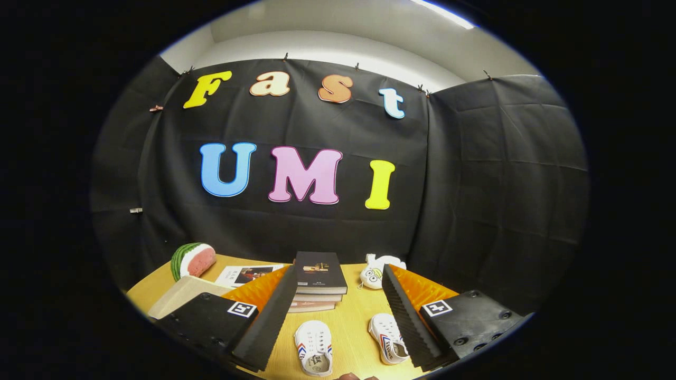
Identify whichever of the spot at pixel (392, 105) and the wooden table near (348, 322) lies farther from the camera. I'd go with the spot at pixel (392, 105).
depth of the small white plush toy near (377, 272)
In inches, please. Close to 22.3 inches.
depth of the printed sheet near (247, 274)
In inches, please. Somewhere near 19.4 inches.
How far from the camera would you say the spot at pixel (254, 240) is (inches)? Looks like 31.0 inches.
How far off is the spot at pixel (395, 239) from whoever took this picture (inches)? 39.8 inches or so.
